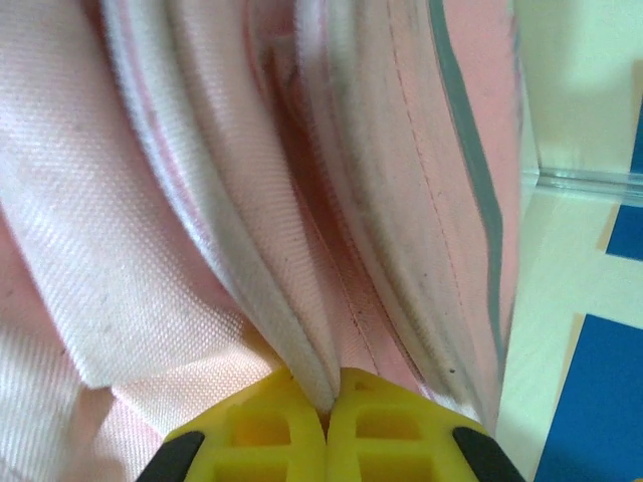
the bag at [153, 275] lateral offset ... 0.032 metres to the left
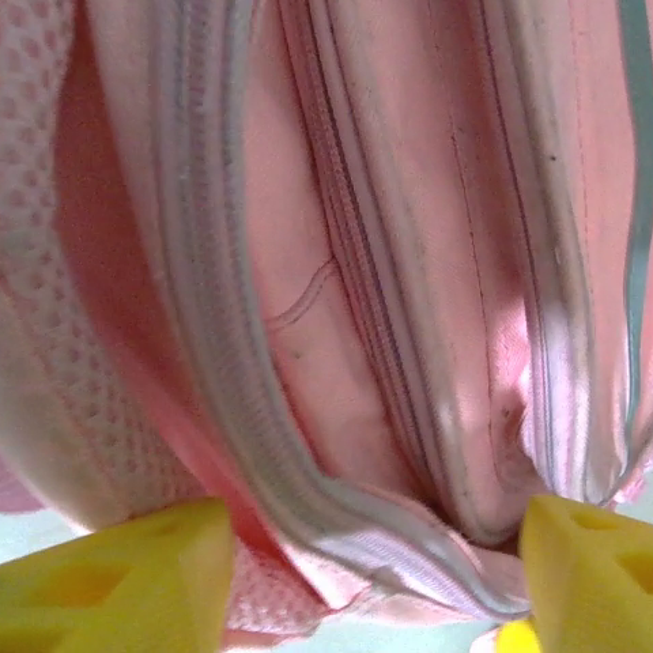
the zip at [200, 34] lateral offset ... 0.022 metres to the left
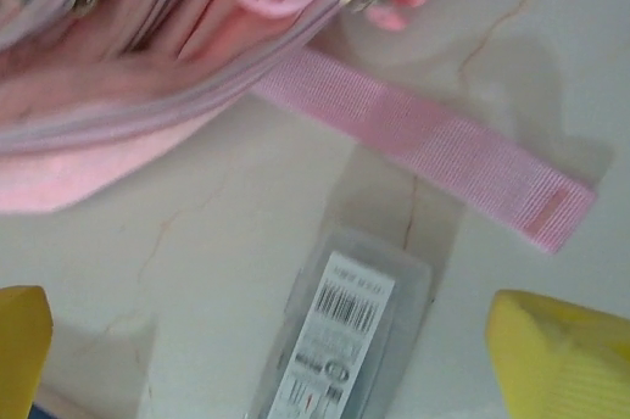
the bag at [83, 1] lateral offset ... 0.066 metres to the left
